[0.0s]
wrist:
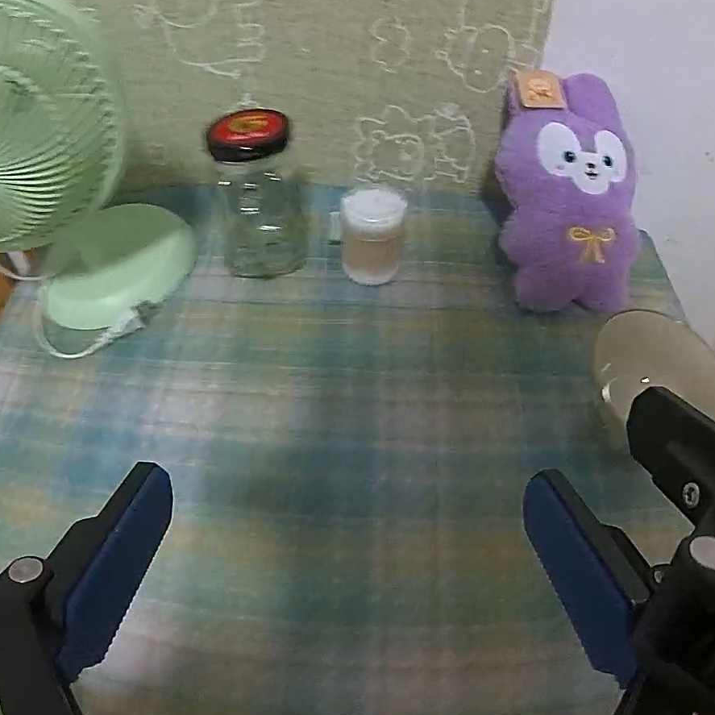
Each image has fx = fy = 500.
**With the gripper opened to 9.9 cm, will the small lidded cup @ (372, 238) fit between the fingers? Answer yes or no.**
Yes

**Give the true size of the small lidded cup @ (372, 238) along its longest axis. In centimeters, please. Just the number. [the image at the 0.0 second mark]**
8.8

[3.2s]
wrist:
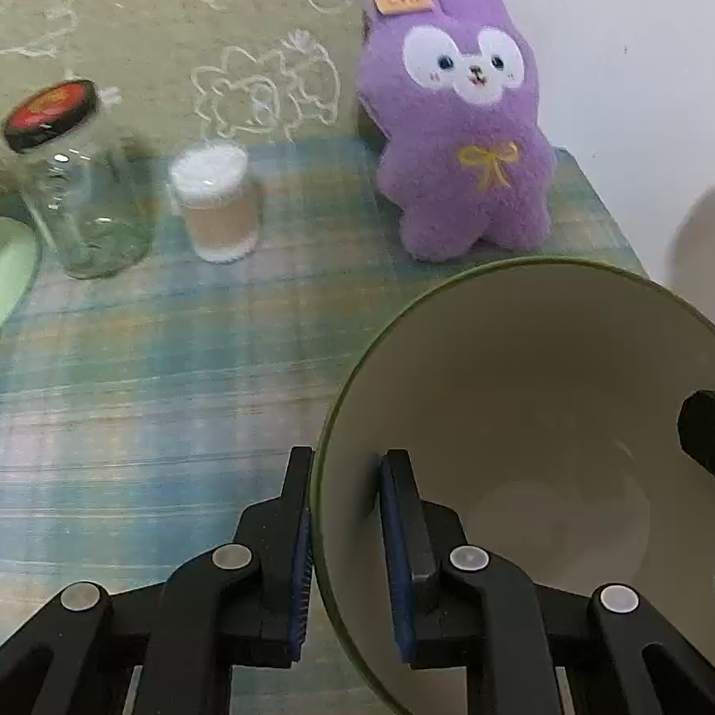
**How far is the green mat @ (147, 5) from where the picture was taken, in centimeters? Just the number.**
30.3

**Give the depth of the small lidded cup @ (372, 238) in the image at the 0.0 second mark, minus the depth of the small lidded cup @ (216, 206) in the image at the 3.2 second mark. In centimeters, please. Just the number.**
9.0

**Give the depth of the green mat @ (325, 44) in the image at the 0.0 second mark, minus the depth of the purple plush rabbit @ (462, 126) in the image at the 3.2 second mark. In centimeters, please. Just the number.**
10.4

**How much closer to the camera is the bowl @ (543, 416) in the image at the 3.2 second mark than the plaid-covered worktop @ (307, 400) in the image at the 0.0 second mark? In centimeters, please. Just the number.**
22.6

